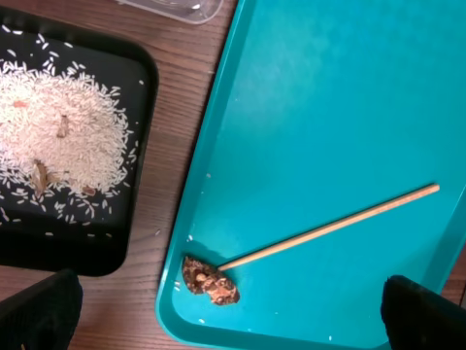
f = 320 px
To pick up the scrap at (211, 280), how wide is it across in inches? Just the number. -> 1.0
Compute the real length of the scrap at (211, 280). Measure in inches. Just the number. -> 2.5
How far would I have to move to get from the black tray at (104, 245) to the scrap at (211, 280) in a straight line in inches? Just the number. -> 4.1
